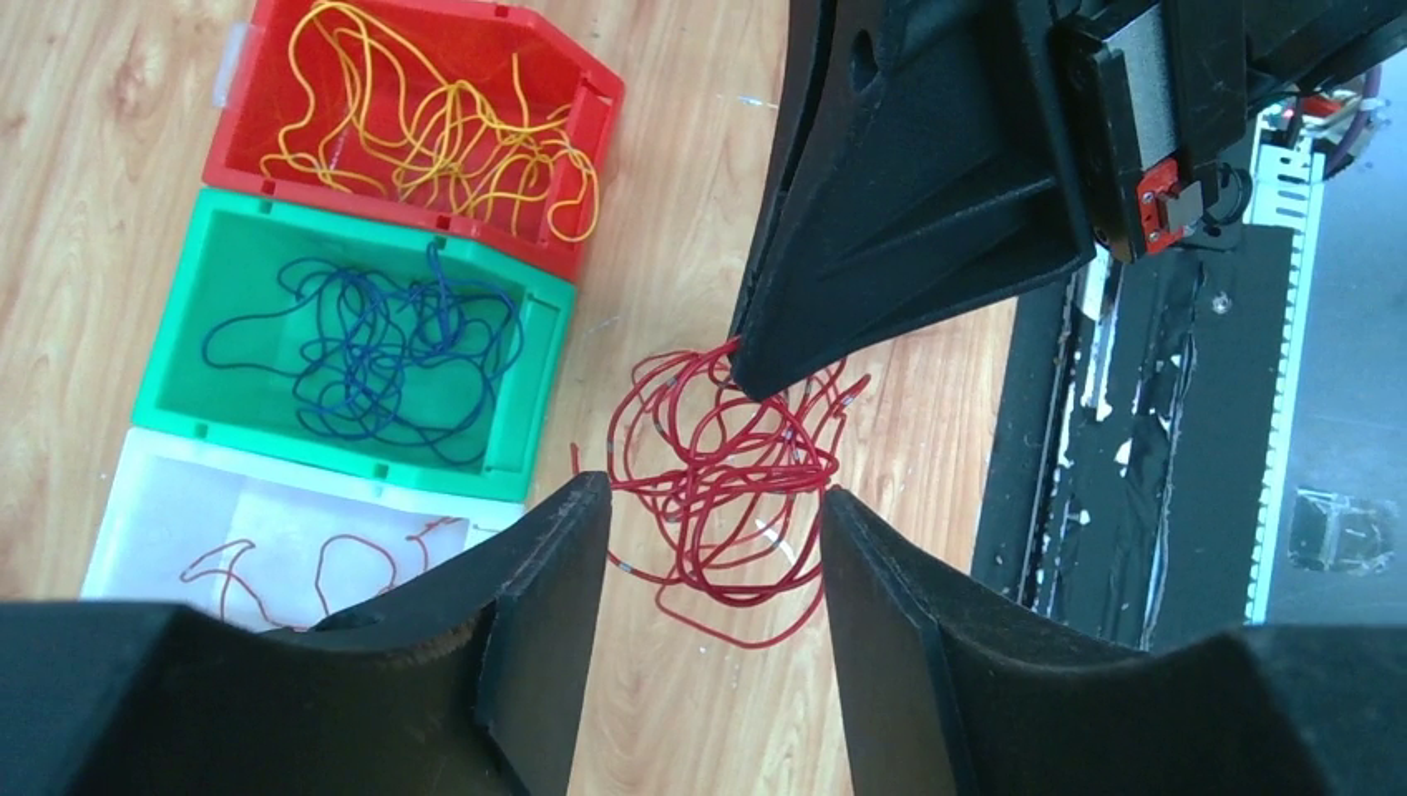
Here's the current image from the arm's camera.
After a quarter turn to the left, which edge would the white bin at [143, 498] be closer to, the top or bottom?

Bottom.

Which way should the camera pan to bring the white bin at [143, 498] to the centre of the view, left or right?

Left.

